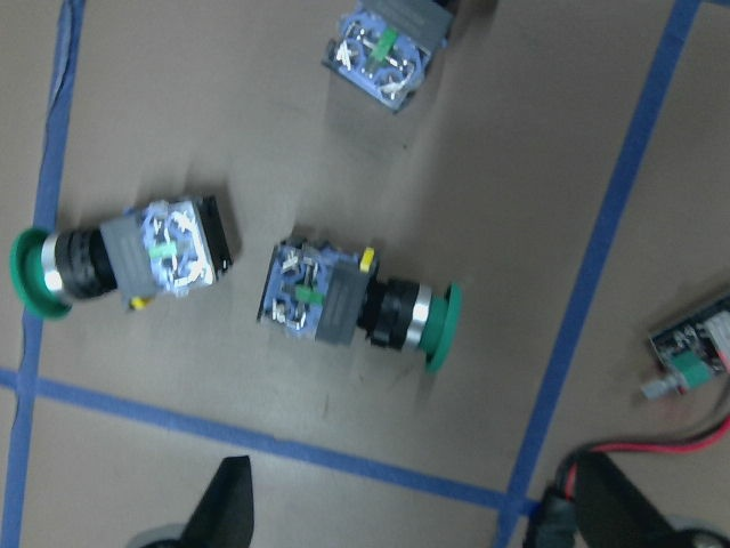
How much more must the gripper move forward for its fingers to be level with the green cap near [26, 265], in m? 0.055 meters
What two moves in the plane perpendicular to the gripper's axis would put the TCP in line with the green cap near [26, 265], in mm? 149 millimeters to the left, 56 millimeters up
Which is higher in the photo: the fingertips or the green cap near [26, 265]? the green cap near [26, 265]
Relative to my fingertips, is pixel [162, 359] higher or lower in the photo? higher
